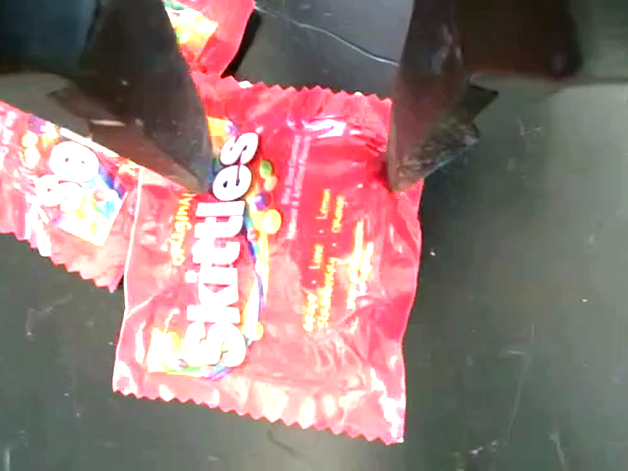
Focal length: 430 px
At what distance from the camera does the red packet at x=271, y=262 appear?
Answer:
approximately 102 millimeters
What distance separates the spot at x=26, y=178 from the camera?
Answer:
approximately 113 millimeters
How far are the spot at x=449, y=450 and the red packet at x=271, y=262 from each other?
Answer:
approximately 61 millimeters
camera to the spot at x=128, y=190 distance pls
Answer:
approximately 110 millimeters
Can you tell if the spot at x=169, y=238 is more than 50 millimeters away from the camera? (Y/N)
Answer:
Y
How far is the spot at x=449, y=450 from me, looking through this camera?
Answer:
approximately 96 millimeters
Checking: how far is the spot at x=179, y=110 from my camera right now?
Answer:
approximately 90 millimeters
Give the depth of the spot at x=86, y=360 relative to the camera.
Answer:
approximately 108 millimeters
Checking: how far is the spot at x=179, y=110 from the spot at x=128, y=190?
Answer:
approximately 31 millimeters
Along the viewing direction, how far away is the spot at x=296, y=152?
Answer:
approximately 103 millimeters
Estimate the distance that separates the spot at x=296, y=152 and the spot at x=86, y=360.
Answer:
approximately 72 millimeters
